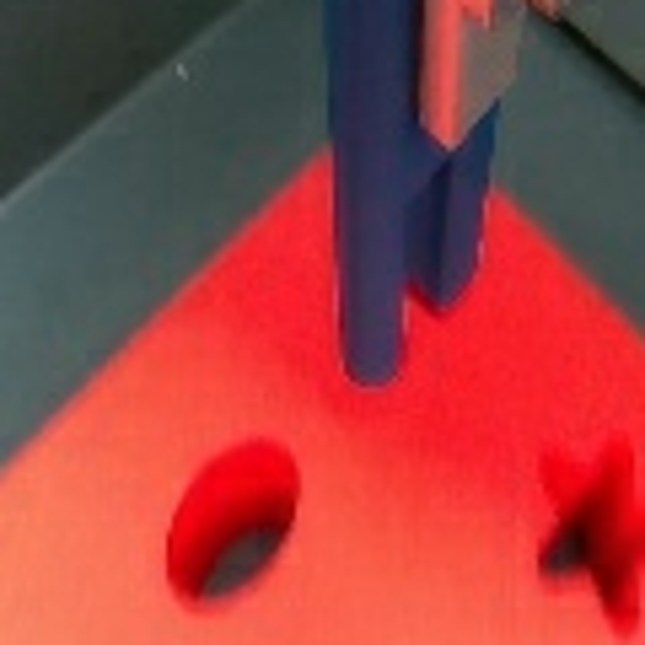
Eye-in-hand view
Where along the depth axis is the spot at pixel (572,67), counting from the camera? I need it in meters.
0.339
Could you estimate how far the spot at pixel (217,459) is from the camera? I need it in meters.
0.224
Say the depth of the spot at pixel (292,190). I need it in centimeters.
25.5
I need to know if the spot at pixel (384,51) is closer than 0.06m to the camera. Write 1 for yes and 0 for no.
0
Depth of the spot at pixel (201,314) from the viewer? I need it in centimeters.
23.8
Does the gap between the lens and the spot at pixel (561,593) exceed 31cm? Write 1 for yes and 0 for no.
0
